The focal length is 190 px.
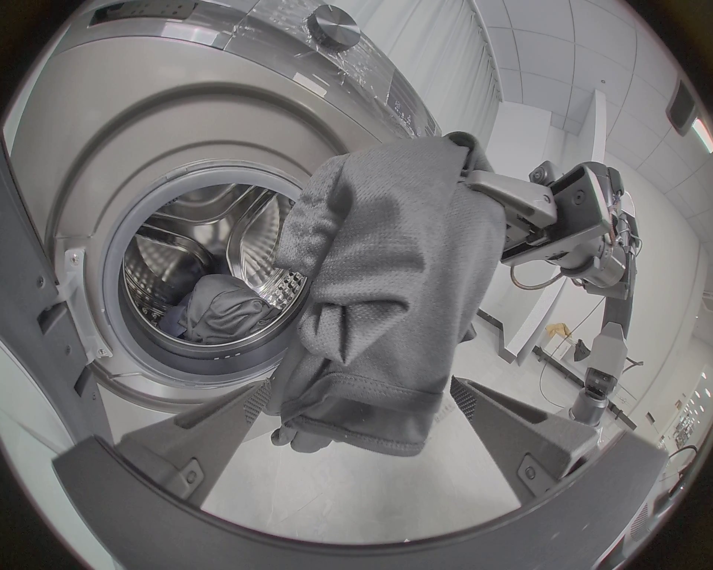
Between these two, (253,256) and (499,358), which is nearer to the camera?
(253,256)

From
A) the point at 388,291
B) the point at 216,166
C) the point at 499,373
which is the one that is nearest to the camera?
the point at 388,291

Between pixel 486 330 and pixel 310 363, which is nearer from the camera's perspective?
pixel 310 363

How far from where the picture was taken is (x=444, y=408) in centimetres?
74.7

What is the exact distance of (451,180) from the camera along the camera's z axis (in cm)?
8.9

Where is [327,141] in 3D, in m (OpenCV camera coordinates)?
(-0.034, -0.168, 0.193)

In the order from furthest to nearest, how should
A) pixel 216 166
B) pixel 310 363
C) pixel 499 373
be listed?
pixel 499 373, pixel 216 166, pixel 310 363

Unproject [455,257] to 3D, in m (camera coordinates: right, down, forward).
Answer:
(0.049, -0.013, 0.088)

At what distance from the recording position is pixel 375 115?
20.1 cm

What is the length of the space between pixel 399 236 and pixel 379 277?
0.020 meters

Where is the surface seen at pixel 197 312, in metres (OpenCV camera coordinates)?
(-0.317, 0.058, 0.315)

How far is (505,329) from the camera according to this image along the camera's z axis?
1665 mm

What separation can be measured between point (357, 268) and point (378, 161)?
6.0cm

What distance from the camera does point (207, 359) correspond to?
0.272 meters

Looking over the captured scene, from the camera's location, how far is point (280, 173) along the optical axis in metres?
0.182

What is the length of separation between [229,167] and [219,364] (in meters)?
0.305

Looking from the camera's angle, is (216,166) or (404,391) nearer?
(404,391)

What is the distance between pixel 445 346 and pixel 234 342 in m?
0.371

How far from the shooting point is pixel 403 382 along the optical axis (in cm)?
9.9

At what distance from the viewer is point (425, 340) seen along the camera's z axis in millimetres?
97

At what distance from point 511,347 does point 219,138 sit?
208.5cm

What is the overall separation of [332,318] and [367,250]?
0.037m

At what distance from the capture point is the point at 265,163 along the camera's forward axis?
0.168m
